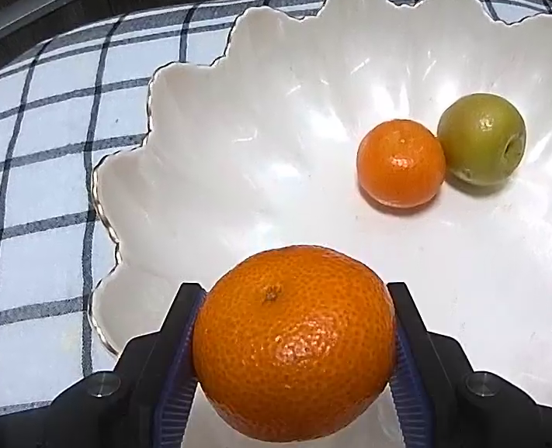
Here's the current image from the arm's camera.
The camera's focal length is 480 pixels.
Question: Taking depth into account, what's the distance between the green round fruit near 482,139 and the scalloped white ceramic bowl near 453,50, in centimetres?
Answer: 7.2

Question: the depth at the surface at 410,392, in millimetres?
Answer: 84

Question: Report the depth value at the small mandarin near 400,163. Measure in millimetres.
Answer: 216

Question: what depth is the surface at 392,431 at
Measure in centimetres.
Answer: 18.1

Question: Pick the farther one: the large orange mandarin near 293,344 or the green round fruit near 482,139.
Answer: green round fruit

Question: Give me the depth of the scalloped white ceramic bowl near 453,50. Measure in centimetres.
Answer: 25.2

